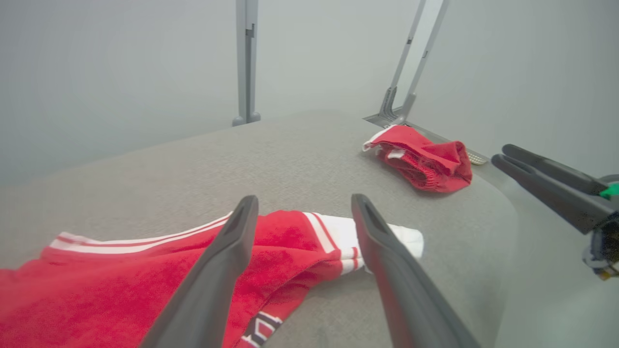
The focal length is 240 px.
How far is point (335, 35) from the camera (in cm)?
91.2
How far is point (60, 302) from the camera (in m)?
0.148
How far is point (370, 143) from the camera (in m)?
0.410
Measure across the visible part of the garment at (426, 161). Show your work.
Physical size ≈ 19.8 cm
Edges: (364, 143), (472, 175)
Size in the image = √((472 - 364)² + (175 - 143)²) = 113 px
